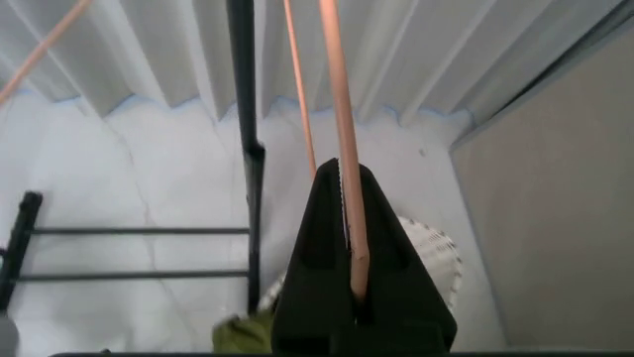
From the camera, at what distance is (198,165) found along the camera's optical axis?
3.883 ft

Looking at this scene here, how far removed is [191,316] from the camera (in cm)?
98.9

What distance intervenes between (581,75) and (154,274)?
55.74 inches

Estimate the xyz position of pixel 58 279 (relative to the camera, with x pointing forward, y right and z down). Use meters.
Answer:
(0.956, -0.780, 0.307)

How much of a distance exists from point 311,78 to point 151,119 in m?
0.634

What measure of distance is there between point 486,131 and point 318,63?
2.274 feet

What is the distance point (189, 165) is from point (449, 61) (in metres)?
0.983

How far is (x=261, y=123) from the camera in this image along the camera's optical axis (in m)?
1.297

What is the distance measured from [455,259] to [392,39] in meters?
0.676

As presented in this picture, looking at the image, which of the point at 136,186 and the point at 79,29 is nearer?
the point at 79,29

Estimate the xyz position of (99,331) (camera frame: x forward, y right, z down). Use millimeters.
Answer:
(931, -639, 455)

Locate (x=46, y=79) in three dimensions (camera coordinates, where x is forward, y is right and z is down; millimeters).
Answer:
(1090, -933, -341)

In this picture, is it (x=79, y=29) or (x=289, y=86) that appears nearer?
(x=79, y=29)

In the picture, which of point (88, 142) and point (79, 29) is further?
point (88, 142)

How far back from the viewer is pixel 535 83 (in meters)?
1.161

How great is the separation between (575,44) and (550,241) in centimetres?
65.9

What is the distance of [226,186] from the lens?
3.840 feet

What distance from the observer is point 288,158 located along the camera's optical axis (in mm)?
1262

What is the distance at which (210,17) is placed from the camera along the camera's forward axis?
2.886 feet

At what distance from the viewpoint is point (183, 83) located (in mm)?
1174

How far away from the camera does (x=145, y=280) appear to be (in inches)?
39.51
